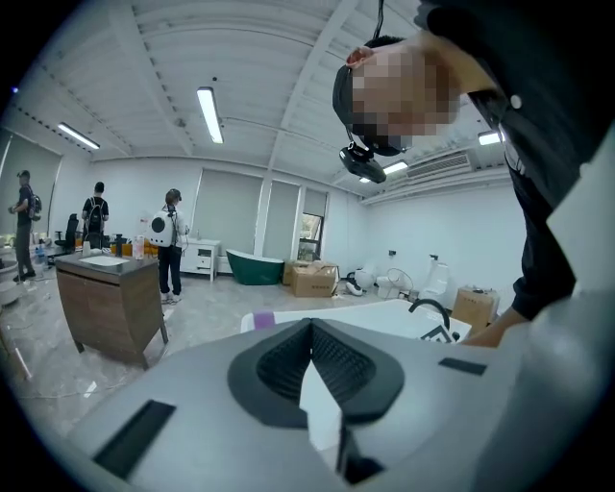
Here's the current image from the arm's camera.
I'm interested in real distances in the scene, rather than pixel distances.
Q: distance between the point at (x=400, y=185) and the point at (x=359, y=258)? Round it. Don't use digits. Eight feet
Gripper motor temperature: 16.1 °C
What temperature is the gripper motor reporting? 16.1 °C
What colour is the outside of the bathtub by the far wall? The outside of the bathtub is dark green.
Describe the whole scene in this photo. A fisheye view shows a gripper in the foreground, with a person in dark clothing and headgear leaning over on the right. Three other people stand on the left side of the room, near a desk with dark wooden panels. A bathtub and cardboard boxes sit toward the back.
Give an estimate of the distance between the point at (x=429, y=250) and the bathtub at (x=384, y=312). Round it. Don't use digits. Nine feet
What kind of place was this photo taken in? It was taken indoors, in a large, bright room with white walls and a white ceiling with long lights.
